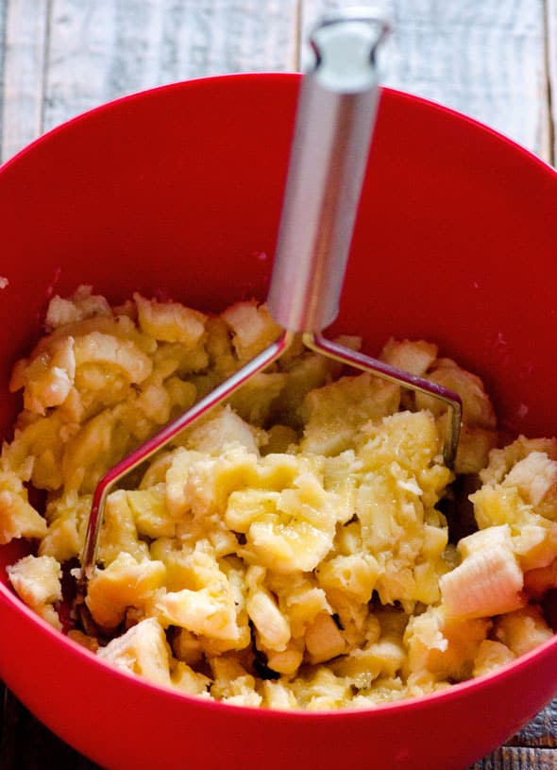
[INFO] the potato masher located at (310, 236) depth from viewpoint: 0.518 m
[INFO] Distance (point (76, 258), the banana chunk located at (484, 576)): 0.218 m
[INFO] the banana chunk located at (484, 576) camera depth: 0.622 m
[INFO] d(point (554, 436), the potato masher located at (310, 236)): 0.213 m
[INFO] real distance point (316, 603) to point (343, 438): 0.088 m
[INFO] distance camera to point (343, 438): 0.695 m
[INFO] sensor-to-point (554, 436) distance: 0.690 m
